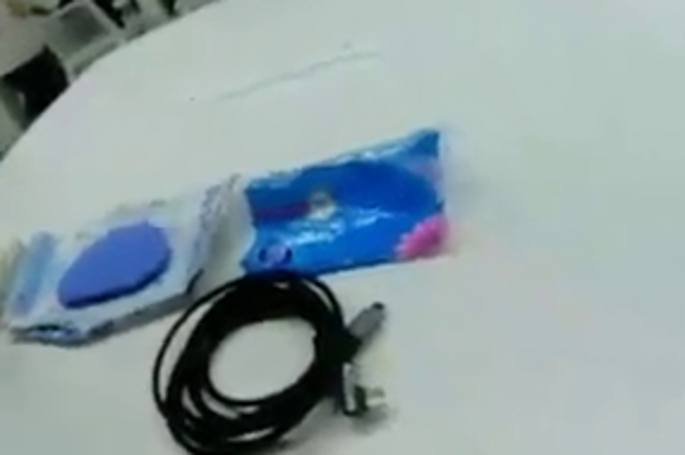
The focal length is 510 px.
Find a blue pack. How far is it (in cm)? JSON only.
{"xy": [355, 209], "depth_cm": 30.6}
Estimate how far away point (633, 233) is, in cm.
21.5
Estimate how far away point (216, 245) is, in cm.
35.0
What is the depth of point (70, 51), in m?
2.67
